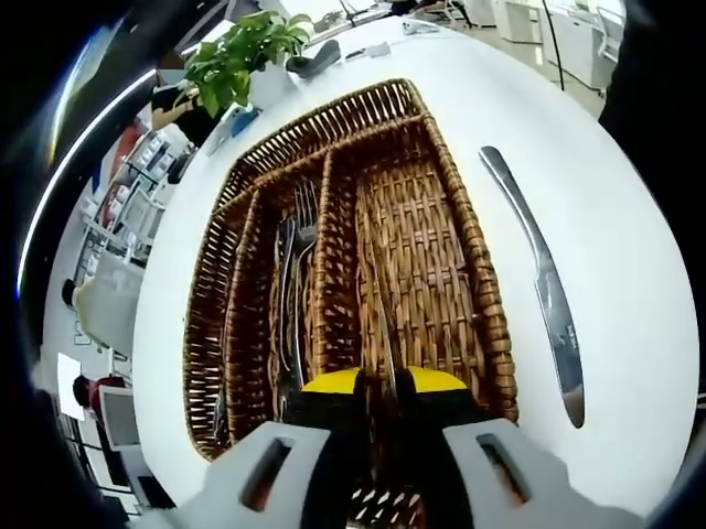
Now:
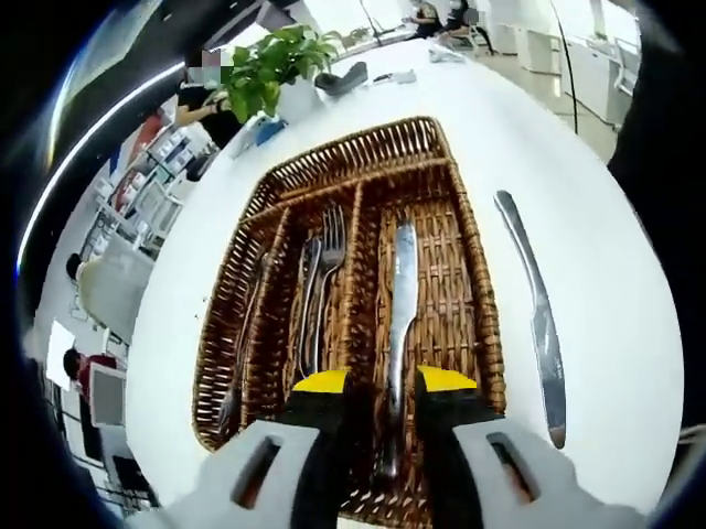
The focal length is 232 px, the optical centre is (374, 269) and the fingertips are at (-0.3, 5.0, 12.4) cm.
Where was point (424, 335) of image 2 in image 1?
[413, 310]
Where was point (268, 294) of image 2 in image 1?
[241, 284]
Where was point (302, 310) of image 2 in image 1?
[280, 296]
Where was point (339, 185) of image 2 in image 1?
[307, 158]
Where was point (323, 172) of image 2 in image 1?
[296, 151]
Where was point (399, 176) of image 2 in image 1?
[372, 139]
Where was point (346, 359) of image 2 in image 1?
[323, 347]
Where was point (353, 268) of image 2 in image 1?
[324, 242]
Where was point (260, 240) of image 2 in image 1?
[236, 229]
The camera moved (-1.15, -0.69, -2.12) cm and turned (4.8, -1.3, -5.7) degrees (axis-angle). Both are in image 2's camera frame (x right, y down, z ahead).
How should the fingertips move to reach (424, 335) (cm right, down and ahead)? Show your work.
Match in image 1: (413, 310)
Lens distortion: too large to triangulate
Estimated depth ≈ 16.2 cm
Right of the camera ≈ 3.6 cm
Down from the camera ≈ 4.8 cm
From the fingertips = (right, down, depth) - fingertips = (3.6, 4.8, 16.2) - (-0.3, 5.0, 12.4) = (3.9, -0.2, 3.8) cm
Would the fingertips close on that exact spot? no
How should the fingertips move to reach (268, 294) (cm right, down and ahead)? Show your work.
Match in image 1: (241, 284)
Lens distortion: too large to triangulate
Estimated depth ≈ 19.1 cm
Right of the camera ≈ -9.4 cm
Down from the camera ≈ 2.2 cm
From the fingertips = (right, down, depth) - fingertips = (-9.4, 2.2, 19.1) - (-0.3, 5.0, 12.4) = (-9.1, -2.8, 6.7) cm
Would the fingertips close on that exact spot? no
